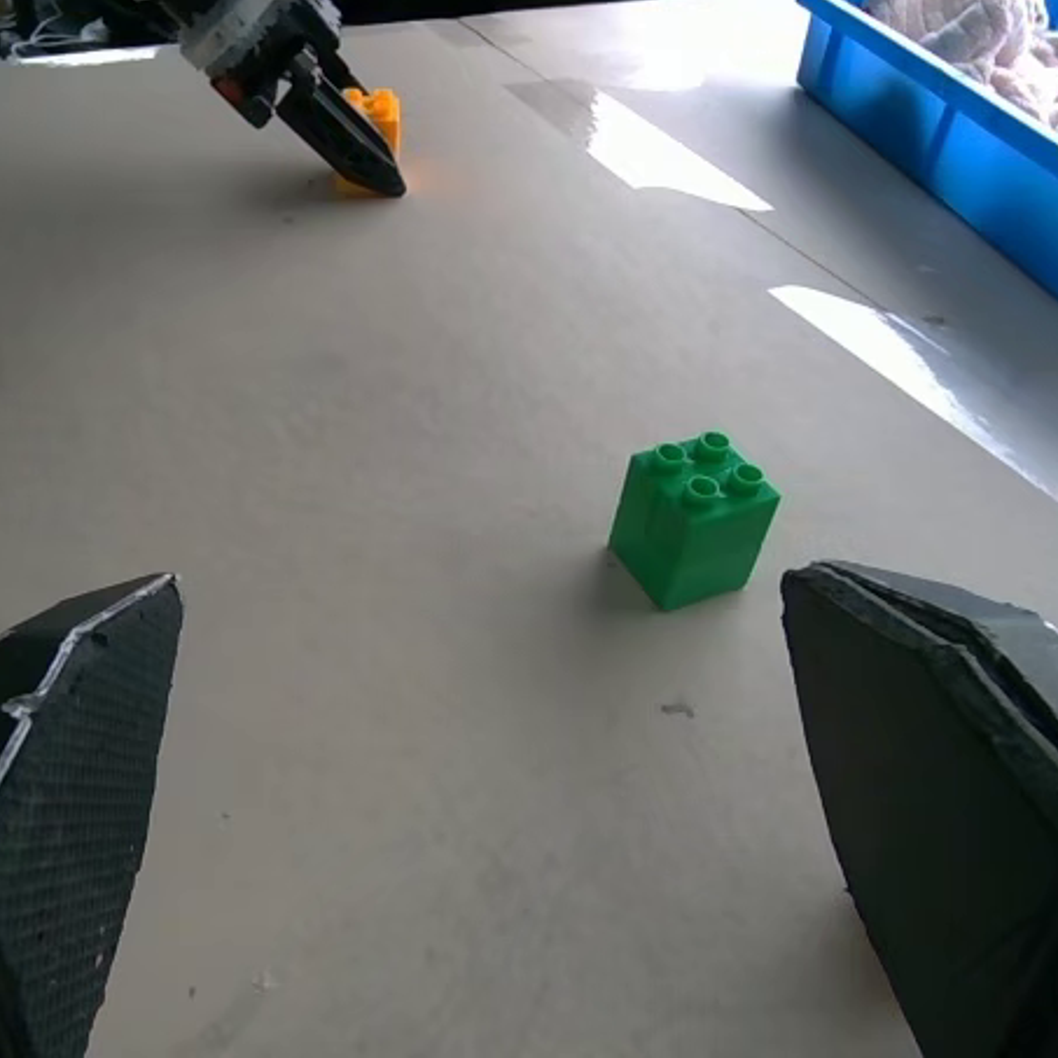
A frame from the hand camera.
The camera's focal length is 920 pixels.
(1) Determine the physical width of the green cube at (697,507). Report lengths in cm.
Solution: approx. 5.0 cm
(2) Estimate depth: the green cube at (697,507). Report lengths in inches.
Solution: approx. 9.6 in
